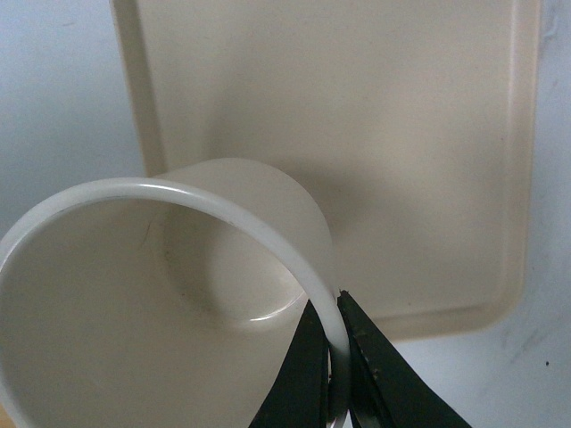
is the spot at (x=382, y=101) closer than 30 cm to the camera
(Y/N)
Y
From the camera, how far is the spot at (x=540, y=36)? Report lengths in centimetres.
20.6 cm
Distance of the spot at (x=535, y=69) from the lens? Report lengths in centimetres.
21.0 cm
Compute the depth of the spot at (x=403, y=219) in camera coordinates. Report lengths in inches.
8.7 in
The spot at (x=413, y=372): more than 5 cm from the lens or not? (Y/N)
Y
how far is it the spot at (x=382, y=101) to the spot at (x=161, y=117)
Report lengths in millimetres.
126 mm
